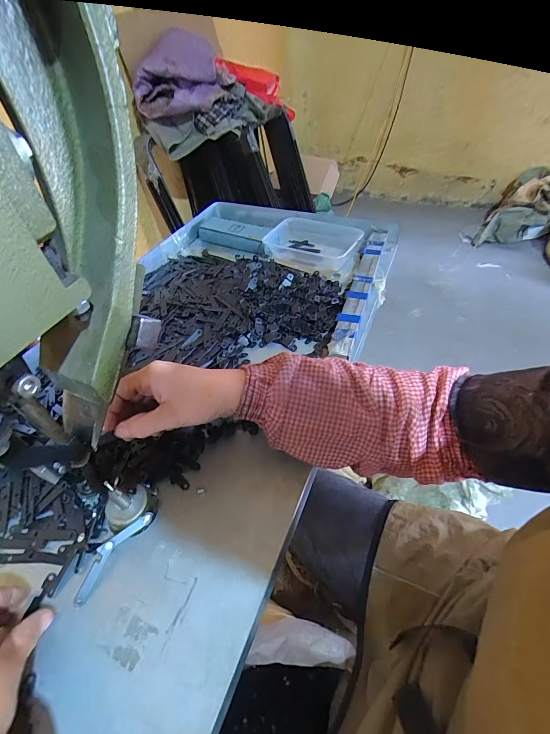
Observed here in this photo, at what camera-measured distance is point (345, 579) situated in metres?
0.489

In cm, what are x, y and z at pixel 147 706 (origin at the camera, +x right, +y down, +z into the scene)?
(-9.1, 24.3, 24.7)

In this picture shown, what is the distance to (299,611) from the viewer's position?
2.896ft

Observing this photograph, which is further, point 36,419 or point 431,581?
point 431,581

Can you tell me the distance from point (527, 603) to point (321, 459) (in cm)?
18.1

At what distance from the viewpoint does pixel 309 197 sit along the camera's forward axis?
1.816m

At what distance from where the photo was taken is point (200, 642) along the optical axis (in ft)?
0.880

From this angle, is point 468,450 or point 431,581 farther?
point 431,581

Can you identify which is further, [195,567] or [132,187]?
[195,567]

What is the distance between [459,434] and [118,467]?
1.106 ft

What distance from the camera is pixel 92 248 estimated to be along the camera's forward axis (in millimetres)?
206

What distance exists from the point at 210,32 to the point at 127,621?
5.639 ft

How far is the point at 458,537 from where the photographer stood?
0.467 m

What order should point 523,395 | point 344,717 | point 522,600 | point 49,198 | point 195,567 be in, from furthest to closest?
point 344,717, point 195,567, point 523,395, point 522,600, point 49,198

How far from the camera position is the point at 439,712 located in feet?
0.984

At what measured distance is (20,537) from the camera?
332 mm

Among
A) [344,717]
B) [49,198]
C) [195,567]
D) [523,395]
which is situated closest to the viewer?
[49,198]

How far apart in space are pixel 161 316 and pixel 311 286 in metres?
0.238

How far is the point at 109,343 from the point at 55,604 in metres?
0.245

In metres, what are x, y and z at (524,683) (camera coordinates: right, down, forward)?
(0.142, 0.180, 0.196)

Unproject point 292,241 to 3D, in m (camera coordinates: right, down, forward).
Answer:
(0.035, -0.250, 0.689)

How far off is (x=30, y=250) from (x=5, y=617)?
1.032ft

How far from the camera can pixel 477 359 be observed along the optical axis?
1749mm
